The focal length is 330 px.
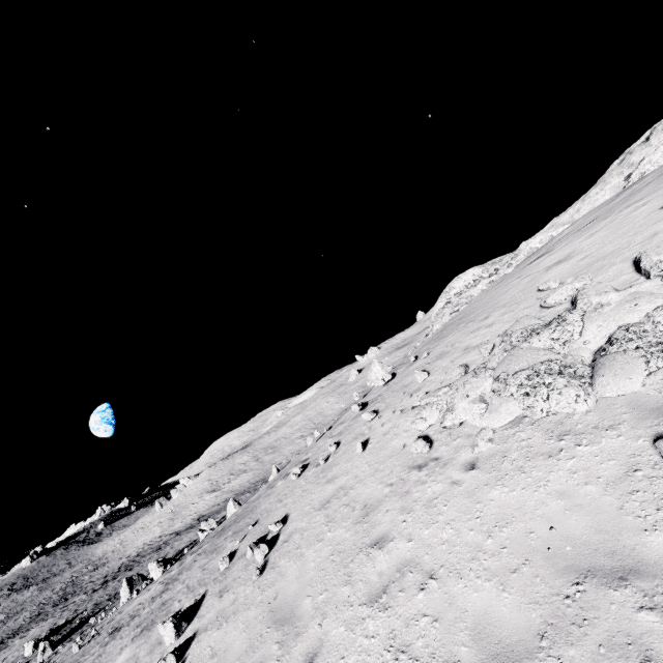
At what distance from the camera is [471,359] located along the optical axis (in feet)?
35.2

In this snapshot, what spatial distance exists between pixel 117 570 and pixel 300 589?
61.6m

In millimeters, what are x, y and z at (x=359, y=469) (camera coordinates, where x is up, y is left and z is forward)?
(-4081, -841, 9781)

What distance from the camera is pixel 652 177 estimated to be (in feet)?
44.5

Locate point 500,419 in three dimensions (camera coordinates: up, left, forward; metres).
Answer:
(-1.80, -3.47, 6.80)

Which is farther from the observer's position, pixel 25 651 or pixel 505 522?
pixel 25 651

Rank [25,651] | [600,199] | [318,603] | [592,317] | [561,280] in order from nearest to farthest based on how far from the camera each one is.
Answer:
1. [318,603]
2. [592,317]
3. [561,280]
4. [600,199]
5. [25,651]

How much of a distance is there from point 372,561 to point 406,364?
1067cm

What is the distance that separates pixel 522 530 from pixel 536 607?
40.4 inches

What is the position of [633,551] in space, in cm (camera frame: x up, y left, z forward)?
(-251, -345, 379)

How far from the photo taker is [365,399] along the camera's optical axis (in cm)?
1630

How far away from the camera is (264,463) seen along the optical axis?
63.6 meters

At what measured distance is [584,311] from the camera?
25.2 feet

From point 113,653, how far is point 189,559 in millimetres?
4964

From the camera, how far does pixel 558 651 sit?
3.50m

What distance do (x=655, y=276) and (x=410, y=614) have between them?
858 centimetres

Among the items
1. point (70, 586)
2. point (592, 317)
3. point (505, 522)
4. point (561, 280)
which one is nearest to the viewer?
point (505, 522)

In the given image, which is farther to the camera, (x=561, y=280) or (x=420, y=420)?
(x=561, y=280)

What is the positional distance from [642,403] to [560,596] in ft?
10.8

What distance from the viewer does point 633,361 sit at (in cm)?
573

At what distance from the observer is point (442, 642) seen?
4285mm

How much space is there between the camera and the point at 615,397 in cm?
570

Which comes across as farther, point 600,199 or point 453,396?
point 600,199
